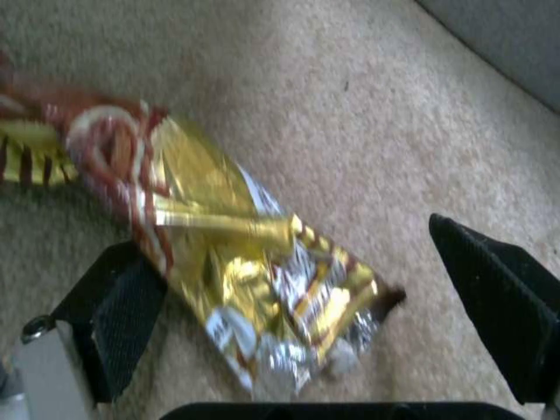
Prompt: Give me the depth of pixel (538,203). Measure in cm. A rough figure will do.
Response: 27

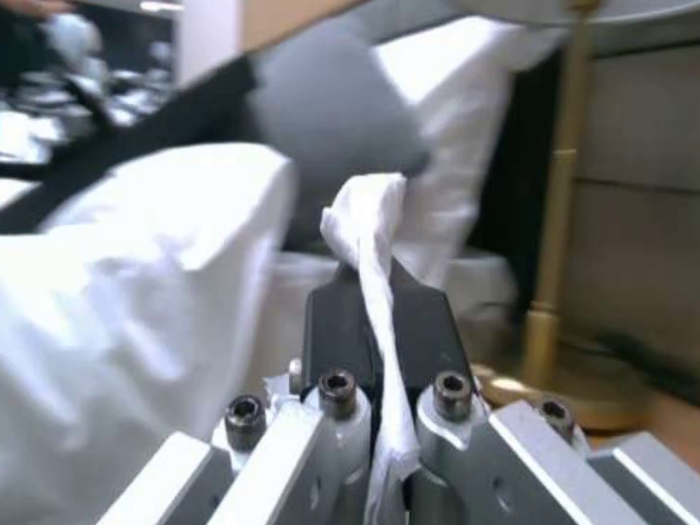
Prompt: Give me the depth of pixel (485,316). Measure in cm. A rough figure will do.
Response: 63

